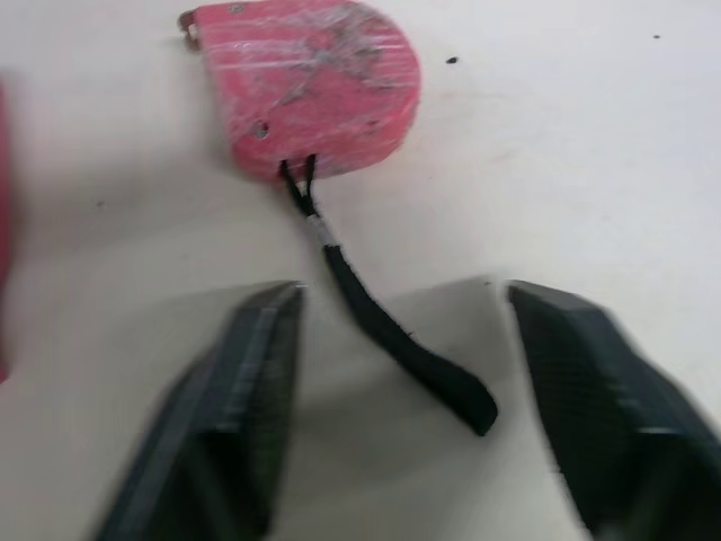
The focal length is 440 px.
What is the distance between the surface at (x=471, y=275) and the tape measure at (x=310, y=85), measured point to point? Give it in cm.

Close to 6.8 cm.

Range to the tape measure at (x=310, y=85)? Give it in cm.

The tape measure at (x=310, y=85) sits about 12.1 cm away.

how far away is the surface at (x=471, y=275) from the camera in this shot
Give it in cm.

It's roughly 11.4 cm from the lens.

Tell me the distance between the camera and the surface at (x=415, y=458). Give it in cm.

The depth is 9.1 cm.

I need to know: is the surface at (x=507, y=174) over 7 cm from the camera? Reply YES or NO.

YES

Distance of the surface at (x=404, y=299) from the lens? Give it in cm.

Approximately 10.8 cm.

